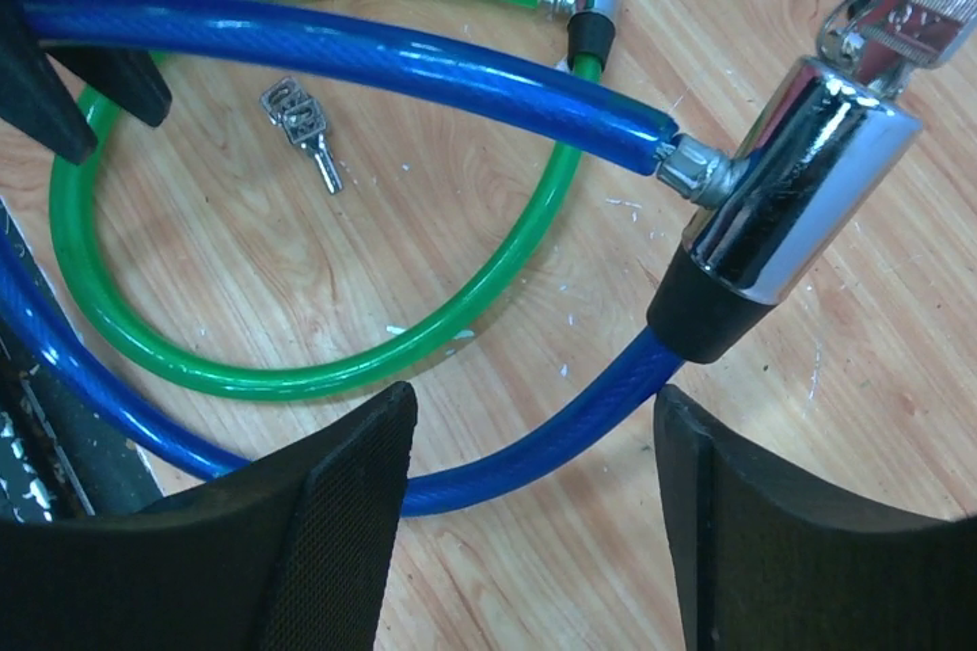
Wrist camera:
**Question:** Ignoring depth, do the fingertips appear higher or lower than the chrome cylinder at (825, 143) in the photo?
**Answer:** lower

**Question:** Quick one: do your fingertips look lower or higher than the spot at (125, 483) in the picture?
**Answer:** higher

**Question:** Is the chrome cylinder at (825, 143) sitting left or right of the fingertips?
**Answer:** right

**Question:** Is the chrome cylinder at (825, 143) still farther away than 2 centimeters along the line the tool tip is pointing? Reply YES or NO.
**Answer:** NO

